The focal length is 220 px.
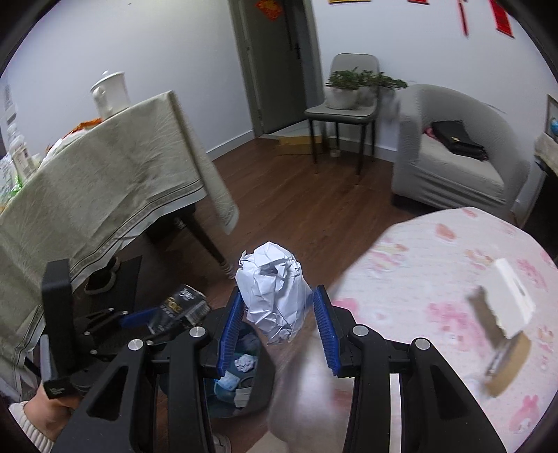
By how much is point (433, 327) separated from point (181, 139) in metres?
0.549

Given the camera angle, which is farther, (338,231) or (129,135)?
(338,231)

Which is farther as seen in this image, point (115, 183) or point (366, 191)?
point (366, 191)

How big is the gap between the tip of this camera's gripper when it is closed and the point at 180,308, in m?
0.151

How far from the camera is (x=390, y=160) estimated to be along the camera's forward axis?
1.421 metres

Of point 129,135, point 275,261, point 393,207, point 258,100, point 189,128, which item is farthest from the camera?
point 258,100

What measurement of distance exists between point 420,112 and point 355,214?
2.035 ft

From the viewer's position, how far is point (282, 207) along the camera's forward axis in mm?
1177

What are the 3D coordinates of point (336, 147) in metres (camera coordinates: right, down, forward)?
(0.467, -0.711, 1.582)

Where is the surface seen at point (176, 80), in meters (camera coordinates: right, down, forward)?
(-0.832, -1.259, 1.249)

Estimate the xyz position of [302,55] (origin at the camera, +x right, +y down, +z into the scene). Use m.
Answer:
(0.295, -2.261, 1.980)

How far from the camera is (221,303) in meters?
0.787

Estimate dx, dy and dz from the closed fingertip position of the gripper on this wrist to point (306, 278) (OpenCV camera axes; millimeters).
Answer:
(105, 133, 691)

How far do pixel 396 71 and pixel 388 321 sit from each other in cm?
154.9

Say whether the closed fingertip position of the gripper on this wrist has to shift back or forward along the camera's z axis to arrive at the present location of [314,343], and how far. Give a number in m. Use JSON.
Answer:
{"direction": "forward", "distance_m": 0.031}

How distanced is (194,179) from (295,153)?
1.370 meters

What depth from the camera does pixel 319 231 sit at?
3.270 feet

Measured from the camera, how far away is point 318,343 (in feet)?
0.523

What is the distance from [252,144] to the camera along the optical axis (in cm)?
203.5

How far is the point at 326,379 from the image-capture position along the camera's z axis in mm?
135

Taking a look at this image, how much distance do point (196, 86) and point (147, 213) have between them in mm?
1607

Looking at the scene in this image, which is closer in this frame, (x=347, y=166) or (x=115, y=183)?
(x=115, y=183)

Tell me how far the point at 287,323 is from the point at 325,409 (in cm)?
9.7

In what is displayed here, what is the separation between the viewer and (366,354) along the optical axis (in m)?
0.062

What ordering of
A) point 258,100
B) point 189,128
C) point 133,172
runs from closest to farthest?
point 133,172 < point 189,128 < point 258,100

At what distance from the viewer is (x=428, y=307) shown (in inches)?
6.23

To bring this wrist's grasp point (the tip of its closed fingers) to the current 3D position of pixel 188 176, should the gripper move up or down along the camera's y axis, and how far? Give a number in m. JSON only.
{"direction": "up", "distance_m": 0.176}
